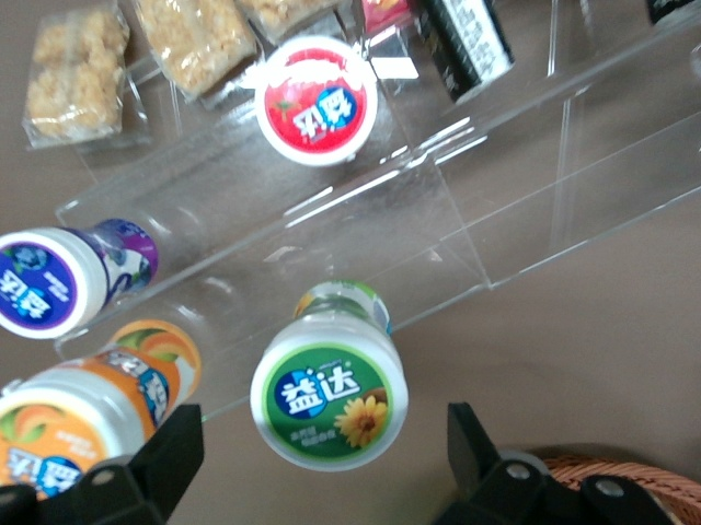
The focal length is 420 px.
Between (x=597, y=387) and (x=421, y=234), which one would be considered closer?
(x=421, y=234)

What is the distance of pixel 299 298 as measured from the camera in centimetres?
22.6

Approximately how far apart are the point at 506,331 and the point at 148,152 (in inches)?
13.81

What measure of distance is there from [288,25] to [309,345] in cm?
24.2

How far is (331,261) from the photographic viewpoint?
0.222 meters

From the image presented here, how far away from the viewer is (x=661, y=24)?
236mm

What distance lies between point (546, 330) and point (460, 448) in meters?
0.295

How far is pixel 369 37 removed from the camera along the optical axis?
0.285m

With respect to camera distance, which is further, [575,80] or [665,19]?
[575,80]

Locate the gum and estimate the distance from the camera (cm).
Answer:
(330, 395), 14.5 cm

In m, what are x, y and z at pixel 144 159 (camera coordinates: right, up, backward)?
(-0.181, 0.089, -0.359)

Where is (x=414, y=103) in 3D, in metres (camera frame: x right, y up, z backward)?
(0.048, 0.131, -0.343)

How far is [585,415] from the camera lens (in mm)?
392

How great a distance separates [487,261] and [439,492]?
0.233 meters

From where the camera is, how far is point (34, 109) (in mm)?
304

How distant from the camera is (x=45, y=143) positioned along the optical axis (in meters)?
0.306

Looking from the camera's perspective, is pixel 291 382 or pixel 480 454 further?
pixel 291 382

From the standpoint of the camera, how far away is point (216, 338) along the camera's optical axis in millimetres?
231
